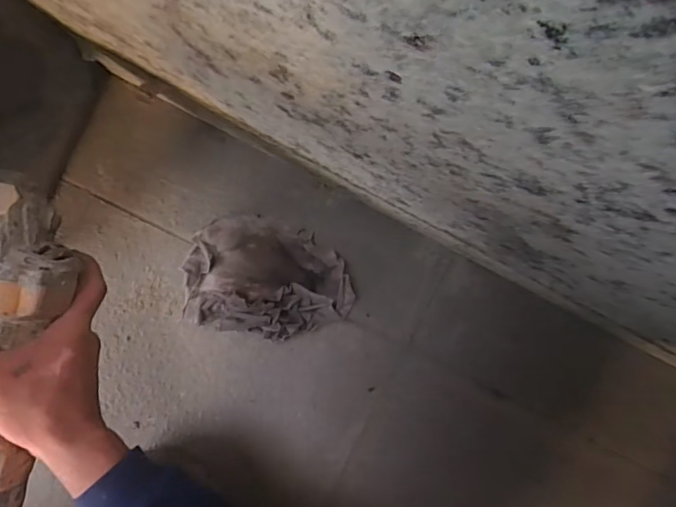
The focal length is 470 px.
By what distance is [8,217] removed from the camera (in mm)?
308

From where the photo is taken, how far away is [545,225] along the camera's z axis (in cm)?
22.5

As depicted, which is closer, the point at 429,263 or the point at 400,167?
the point at 400,167

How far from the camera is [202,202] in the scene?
484mm

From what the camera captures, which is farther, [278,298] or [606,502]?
[606,502]

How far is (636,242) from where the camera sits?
0.595ft

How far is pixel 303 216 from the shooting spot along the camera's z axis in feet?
1.613

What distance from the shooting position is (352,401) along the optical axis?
0.503 metres

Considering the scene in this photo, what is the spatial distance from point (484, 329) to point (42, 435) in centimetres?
41.6

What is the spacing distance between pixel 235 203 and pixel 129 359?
19.8cm

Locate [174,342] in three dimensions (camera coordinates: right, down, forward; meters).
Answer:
(-0.172, 0.094, 0.492)

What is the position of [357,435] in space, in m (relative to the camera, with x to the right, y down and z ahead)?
(0.021, 0.196, 0.504)

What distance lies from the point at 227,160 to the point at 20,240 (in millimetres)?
213

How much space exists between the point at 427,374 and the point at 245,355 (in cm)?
19.5

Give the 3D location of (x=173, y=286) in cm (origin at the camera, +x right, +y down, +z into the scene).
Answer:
(-17.1, 3.4, 48.7)

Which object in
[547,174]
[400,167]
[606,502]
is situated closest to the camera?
[547,174]

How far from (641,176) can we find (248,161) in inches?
15.91

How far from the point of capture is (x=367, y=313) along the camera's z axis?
1.637 ft

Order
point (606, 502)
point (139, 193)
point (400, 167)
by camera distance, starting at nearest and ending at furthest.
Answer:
point (400, 167)
point (139, 193)
point (606, 502)

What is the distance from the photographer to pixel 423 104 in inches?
6.03

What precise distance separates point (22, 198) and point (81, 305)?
0.279ft

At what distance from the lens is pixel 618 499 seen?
1.972 feet

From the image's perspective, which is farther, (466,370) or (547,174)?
(466,370)
